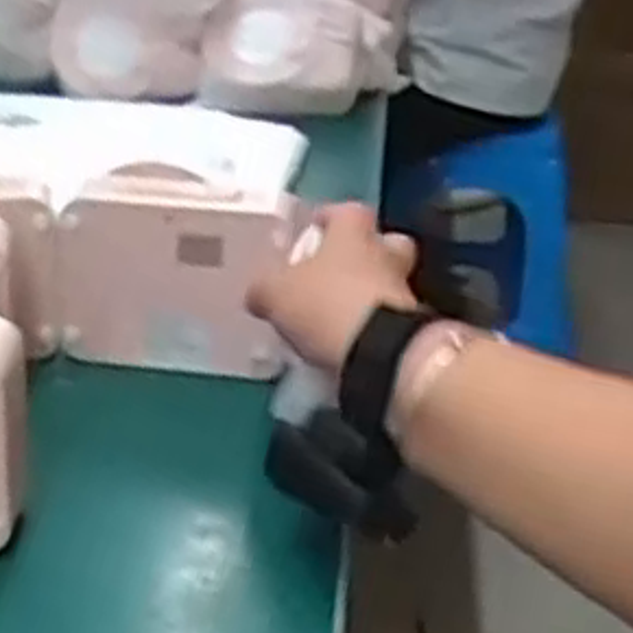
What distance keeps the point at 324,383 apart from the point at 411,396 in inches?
2.56

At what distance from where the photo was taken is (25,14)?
45.33 inches

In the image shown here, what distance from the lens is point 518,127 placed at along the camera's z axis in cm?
202.6

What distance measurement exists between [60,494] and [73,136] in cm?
48.1

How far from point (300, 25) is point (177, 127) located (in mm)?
134

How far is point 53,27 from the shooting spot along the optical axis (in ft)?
3.62

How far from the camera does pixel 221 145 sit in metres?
1.08

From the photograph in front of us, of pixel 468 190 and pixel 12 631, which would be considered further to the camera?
pixel 468 190

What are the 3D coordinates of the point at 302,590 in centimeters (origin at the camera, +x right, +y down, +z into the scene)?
(-0.7, 11.9, 57.6)

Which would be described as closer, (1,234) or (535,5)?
(1,234)

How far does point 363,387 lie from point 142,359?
7.89 inches

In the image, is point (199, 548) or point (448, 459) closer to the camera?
point (448, 459)

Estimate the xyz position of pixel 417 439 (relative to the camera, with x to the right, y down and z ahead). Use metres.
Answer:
(0.040, 0.049, 0.530)

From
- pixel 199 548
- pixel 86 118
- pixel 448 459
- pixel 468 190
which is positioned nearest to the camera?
pixel 448 459

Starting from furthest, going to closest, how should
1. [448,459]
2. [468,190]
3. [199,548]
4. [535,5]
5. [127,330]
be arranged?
[468,190] > [535,5] > [127,330] > [199,548] > [448,459]

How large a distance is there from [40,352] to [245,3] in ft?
1.73

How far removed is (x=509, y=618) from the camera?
2.752 feet

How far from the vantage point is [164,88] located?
1.15 m

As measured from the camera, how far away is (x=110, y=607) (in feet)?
1.77

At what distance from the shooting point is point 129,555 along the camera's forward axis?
58.6 centimetres

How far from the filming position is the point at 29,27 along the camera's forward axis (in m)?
1.16

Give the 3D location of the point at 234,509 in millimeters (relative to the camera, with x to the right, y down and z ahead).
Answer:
(-39, 91, 620)

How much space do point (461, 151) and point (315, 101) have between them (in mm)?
921
